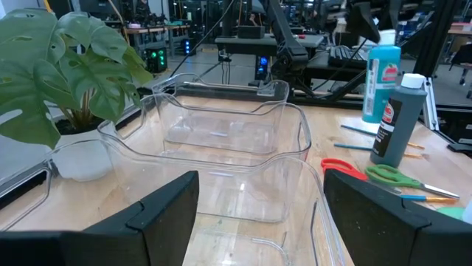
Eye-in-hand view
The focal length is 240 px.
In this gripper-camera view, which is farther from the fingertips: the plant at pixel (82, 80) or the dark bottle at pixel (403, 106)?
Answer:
the dark bottle
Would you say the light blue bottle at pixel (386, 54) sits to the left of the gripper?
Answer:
no
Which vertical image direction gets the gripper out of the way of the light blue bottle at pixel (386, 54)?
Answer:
down
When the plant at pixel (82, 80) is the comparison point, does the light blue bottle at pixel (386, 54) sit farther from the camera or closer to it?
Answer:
farther
